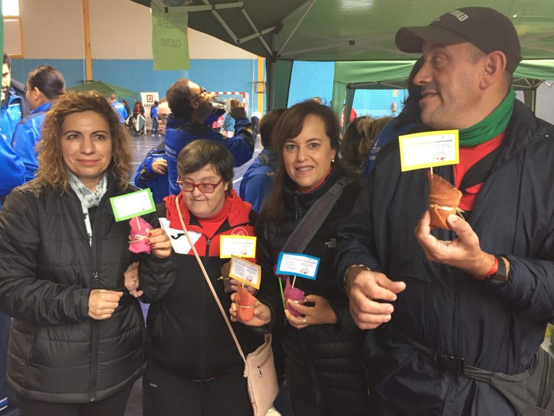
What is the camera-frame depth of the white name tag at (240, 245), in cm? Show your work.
Edges: (219, 246), (256, 246)
Actual size parallel to the image plane ≈ 11.6 cm
Apparent size = 256 - 219 = 37 px
Focal length ≈ 430 px
Depth = focal length * actual size / apparent size = 430 * 11.6 / 37 = 134.8 cm
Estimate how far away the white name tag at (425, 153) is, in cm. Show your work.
Edges: (399, 153), (459, 146)
Actual size parallel to the image plane ≈ 12.7 cm
Apparent size = sqrt((459 - 399)^2 + (153 - 146)^2) = 60 px
Depth = focal length * actual size / apparent size = 430 * 12.7 / 60 = 91.0 cm
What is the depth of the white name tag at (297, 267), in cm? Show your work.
Edges: (277, 262), (318, 268)
Actual size parallel to the image plane ≈ 12.6 cm
Apparent size = sqrt((318 - 277)^2 + (268 - 262)^2) = 41 px
Depth = focal length * actual size / apparent size = 430 * 12.6 / 41 = 132.1 cm
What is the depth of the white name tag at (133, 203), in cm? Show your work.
Edges: (112, 211), (153, 199)
Actual size parallel to the image plane ≈ 13.0 cm
Apparent size = sqrt((153 - 112)^2 + (211 - 199)^2) = 43 px
Depth = focal length * actual size / apparent size = 430 * 13.0 / 43 = 130.0 cm
